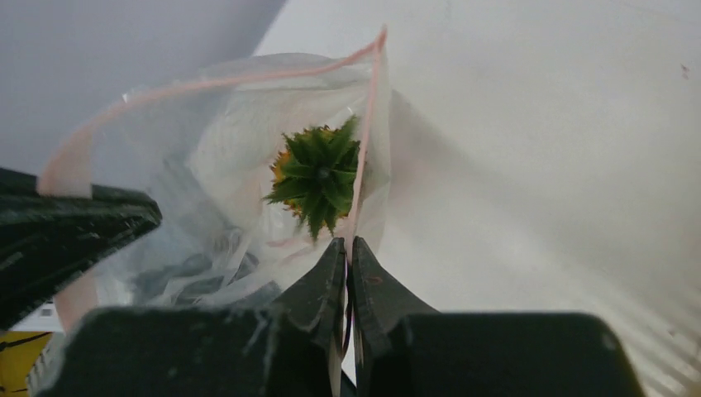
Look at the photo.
In three-dimensional space, how far apart are the point at [379, 300] and the point at [260, 51] (cm)?
56.6 cm.
From the camera's viewpoint, is the point at [62, 93] closer in than the point at [386, 165]?
No.
Do you think the point at [555, 214] or the point at [263, 33] is closer to the camera?
The point at [555, 214].
What's the camera depth reading for the point at [654, 259] (cm)?
27.2 cm.
For this image, determine the depth of the point at [260, 51]. Use cm.
56.2 cm.
Measure the straight-line distance from the point at [62, 93] to the point at [386, 165]. Use cm.
46.5 cm.
